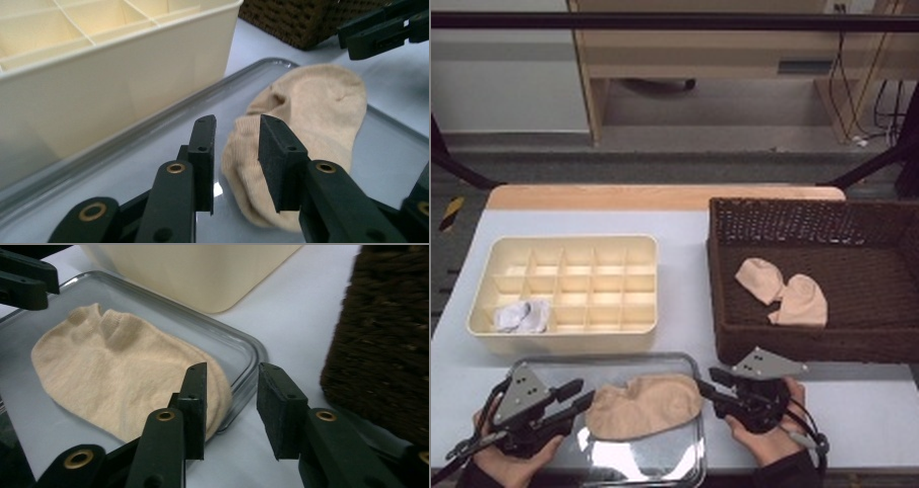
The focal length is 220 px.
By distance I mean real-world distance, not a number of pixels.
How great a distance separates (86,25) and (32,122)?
0.146 m

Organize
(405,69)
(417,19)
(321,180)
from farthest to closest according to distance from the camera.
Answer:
(405,69), (417,19), (321,180)

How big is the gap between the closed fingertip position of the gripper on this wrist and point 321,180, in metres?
0.055

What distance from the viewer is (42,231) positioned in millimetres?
126

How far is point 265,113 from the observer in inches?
6.88

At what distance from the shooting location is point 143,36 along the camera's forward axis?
13.0 cm

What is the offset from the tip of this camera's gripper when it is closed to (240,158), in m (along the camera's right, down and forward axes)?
(0.005, 0.014, 0.012)

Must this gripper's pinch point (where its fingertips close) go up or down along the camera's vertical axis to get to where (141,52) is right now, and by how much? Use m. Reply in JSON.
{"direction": "up", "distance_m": 0.051}

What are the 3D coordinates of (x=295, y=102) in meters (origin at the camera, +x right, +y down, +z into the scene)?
(0.070, -0.016, 0.189)

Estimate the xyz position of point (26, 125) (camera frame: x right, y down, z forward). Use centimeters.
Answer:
(-10.1, 0.2, 11.7)

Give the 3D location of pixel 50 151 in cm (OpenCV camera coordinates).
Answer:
(-10.5, 1.9, 13.9)

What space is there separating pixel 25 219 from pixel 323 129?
21.2cm

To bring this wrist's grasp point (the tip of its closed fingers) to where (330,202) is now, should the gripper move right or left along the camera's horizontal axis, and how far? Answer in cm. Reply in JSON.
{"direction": "right", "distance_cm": 2.0}

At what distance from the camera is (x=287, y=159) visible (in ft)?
0.242

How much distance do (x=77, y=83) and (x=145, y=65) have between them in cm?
4.2

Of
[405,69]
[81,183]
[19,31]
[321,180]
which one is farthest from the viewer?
[405,69]

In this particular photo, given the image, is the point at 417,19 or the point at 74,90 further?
the point at 417,19

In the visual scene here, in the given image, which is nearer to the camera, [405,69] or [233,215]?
[233,215]

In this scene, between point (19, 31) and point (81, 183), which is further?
point (19, 31)

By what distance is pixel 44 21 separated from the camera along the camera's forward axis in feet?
0.647

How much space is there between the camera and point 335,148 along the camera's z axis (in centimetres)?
16.5

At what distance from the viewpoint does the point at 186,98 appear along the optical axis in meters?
0.199

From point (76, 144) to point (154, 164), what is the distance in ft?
0.177

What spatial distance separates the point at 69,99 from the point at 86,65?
0.077 feet

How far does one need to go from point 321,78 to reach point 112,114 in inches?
7.16

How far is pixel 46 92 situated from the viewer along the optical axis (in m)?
0.113

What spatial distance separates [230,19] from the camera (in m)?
0.174
